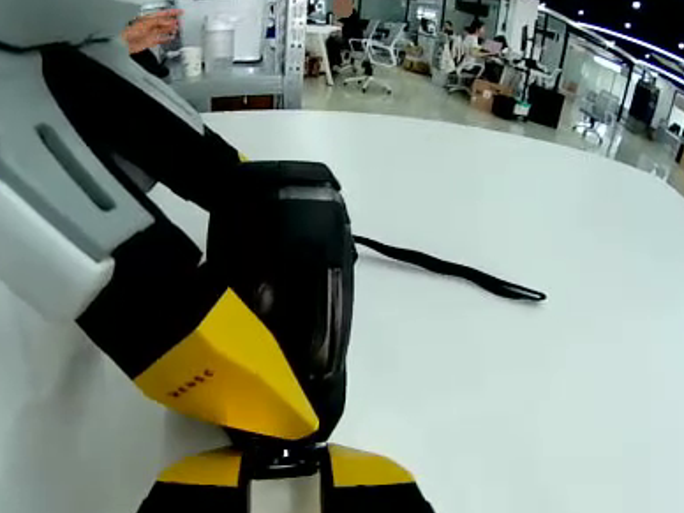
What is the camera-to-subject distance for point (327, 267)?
0.333 feet

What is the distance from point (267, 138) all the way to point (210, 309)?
1.114 ft

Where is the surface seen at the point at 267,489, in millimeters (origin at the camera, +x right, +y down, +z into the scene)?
(-24, 83, 113)

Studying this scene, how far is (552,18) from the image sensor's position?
13.797 ft

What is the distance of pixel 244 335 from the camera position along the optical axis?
0.08 metres

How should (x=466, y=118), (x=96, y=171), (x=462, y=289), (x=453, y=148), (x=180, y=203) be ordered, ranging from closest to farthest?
1. (x=96, y=171)
2. (x=462, y=289)
3. (x=180, y=203)
4. (x=453, y=148)
5. (x=466, y=118)

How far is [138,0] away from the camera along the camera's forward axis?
0.08m

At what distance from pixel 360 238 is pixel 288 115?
29.0 centimetres

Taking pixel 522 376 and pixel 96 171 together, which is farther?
pixel 522 376

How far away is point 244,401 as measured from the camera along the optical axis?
0.262 ft

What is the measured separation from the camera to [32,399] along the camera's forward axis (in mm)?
115

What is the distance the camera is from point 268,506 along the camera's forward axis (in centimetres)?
10.8

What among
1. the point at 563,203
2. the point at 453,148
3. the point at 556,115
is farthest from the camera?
the point at 556,115

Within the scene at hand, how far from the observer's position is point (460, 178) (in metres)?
0.35

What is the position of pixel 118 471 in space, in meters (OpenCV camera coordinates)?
(-0.081, 0.081, 0.104)

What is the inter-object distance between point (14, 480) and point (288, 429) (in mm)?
121

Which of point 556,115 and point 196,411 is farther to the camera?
point 556,115

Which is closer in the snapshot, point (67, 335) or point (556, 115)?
point (67, 335)

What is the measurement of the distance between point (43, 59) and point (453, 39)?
219.23 inches

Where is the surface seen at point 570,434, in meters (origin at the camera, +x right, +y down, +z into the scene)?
(0.115, 0.083, 0.143)

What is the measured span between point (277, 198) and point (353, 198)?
0.612 feet

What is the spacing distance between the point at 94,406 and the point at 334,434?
0.335ft

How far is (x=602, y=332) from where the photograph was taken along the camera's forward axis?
0.20 meters
